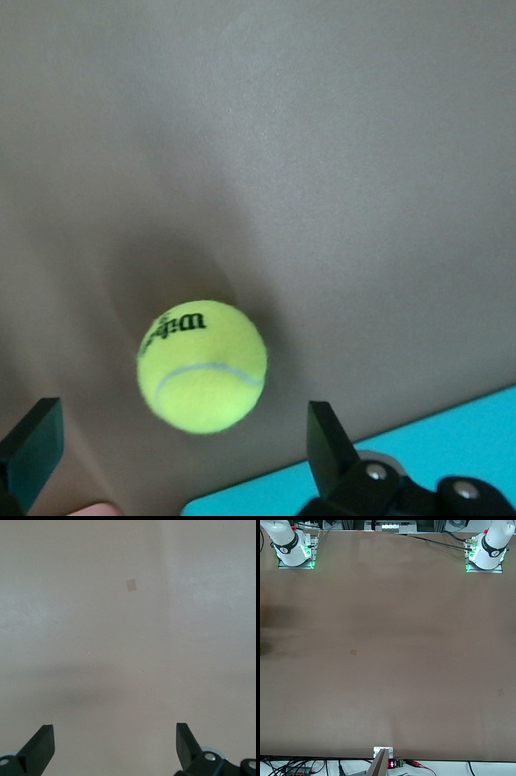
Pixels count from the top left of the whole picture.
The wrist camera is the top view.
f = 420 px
Prompt: hmm, the blue bin near (483, 441)... left of my hand or right?
Response: Right.

Prompt: Given the gripper's current pointing direction, how far ahead of the fingertips is the blue bin near (483, 441)? Round it.
Response: Approximately 2 inches.

Prompt: Distance of the ball near (201, 367) from the gripper fingertips? Round it.
Response: Approximately 1 inch.

Prompt: Say whether I should move up or down, in my camera's view, to point at the blue bin near (483, 441).
Response: Down.

